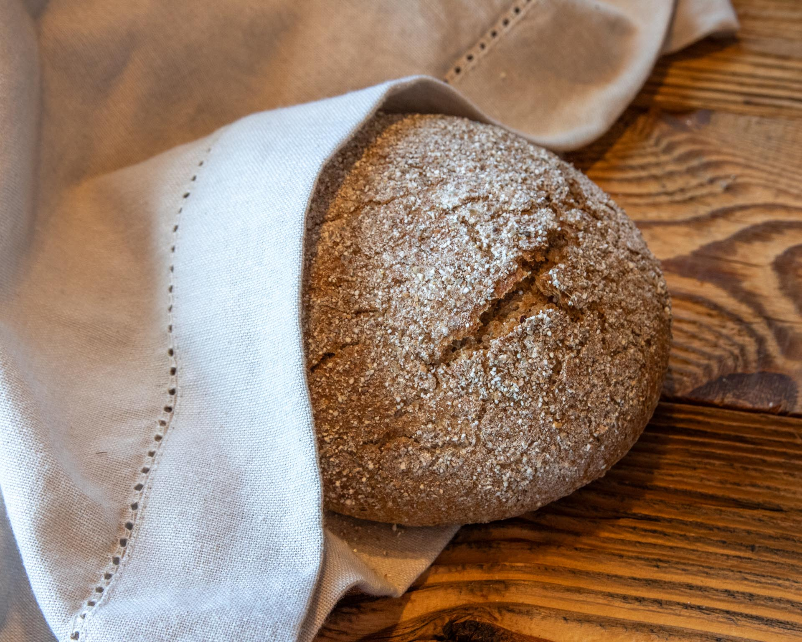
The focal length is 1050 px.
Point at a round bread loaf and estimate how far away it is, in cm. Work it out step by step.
Pixel: (473, 326)
Edges: (444, 117), (496, 518)
Size in pixels = sqrt((496 - 444)^2 + (518 - 117)^2) = 404 px
Physical size ≈ 17.5 cm
Depth = focal length * physical size / size in pixels = 1050 * 17.5 / 404 = 45.5 cm
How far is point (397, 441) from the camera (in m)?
0.45
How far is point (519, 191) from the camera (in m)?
0.47
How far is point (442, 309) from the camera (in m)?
0.45
